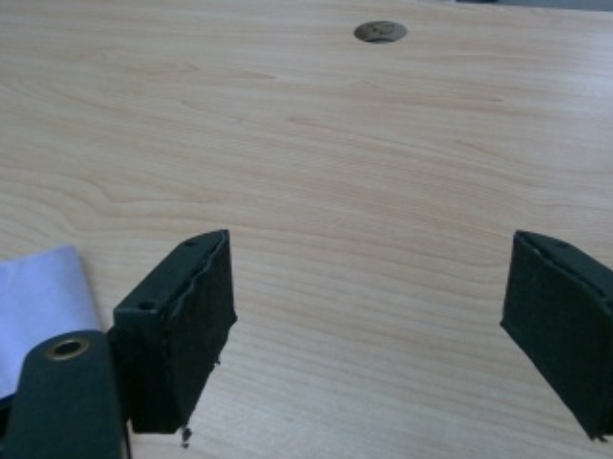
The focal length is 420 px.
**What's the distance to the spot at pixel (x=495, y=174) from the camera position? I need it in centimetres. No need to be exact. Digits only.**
24

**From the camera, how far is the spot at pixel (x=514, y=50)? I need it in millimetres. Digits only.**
335

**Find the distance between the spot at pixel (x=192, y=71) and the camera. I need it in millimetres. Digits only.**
360

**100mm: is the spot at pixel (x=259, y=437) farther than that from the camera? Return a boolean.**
true

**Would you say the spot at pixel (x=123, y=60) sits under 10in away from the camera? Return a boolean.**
false

